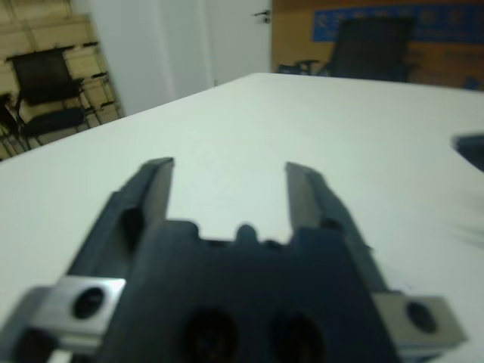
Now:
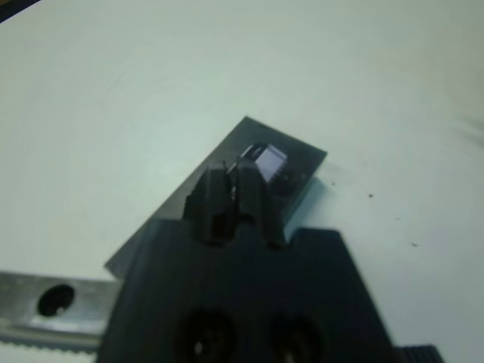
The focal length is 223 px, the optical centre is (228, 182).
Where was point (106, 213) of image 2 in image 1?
hidden
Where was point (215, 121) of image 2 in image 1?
[268, 226]
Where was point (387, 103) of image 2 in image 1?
[398, 216]
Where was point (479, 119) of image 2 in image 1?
[470, 226]
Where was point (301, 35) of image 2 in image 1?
[319, 165]
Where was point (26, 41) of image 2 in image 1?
[104, 158]
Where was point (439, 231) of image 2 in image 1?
[466, 315]
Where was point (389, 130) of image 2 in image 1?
[405, 236]
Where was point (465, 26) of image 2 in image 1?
[441, 158]
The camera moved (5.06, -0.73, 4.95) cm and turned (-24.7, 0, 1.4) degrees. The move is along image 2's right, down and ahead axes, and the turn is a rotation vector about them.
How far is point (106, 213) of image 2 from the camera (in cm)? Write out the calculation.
Same point in image 1: hidden, so can't triangulate
Depth by eye ~ 14.7 cm
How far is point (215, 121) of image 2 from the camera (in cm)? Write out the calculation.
Same point in image 1: (268, 226)
Lens distortion: small
Corrected for the turn = (268, 226) rotated by (24.7, 0, -1.4) degrees = (268, 127)
Parallax in x = 268 - 215 = 53 px
Pixels from centre = 268 - 228 = 40 px
Depth = (focal length * move right - pixels from centre * move ahead) / parallax = (223 * 5.06 - 40 * 4.95) / 53 = (1128.38 - 198) / 53 = 930.38 / 53 = 17.6 cm
